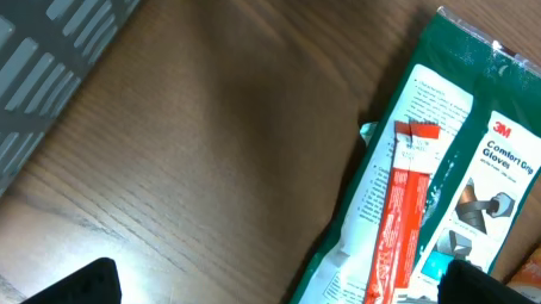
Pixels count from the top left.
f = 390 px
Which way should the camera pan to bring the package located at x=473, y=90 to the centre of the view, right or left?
right

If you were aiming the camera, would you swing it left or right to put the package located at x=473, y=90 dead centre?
right

